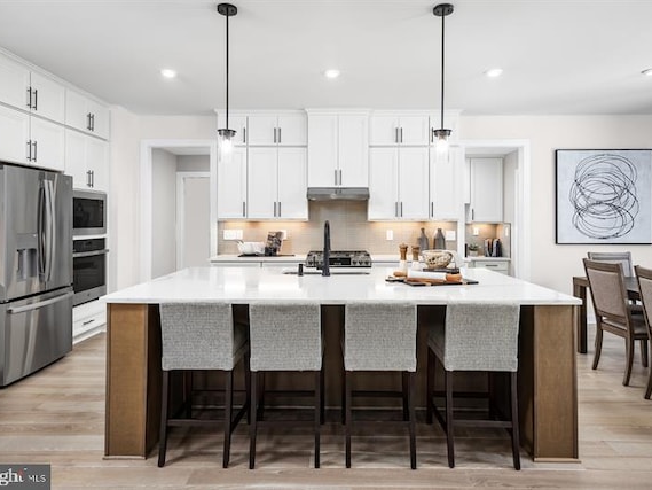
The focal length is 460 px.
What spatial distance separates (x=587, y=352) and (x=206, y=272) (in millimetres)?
3539

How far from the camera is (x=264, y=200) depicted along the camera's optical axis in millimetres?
5302

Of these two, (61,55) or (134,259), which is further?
(134,259)

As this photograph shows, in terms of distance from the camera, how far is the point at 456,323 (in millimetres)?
2201

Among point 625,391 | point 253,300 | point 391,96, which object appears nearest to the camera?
point 253,300

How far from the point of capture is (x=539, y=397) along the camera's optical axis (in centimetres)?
227

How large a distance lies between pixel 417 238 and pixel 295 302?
138 inches

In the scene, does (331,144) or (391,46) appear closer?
(391,46)

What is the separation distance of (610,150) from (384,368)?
4655mm

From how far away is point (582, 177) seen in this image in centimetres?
531

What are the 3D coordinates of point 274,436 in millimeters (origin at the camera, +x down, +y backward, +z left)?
(1081, -2598, 290)

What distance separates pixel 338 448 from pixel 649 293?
2.31m

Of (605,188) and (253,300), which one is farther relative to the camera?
(605,188)

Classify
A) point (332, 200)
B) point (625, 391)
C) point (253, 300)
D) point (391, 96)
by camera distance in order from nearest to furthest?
point (253, 300), point (625, 391), point (391, 96), point (332, 200)

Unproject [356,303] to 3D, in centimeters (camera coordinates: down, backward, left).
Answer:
(28, -219, -15)

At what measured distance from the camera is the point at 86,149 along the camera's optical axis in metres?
4.67

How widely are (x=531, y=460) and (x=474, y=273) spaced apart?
133cm

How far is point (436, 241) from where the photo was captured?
536cm

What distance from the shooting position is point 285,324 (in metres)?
2.24

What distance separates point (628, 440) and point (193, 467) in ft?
7.73

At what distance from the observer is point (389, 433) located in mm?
2626

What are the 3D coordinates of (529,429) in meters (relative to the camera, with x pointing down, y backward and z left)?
(0.95, -2.33, -1.05)

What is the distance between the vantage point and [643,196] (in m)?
5.29
